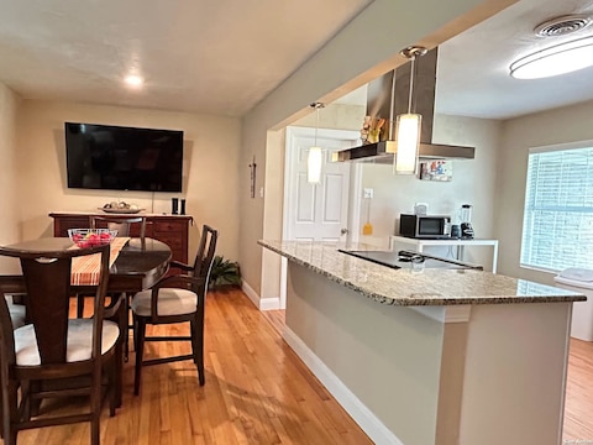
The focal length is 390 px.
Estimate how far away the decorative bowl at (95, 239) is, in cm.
258.2
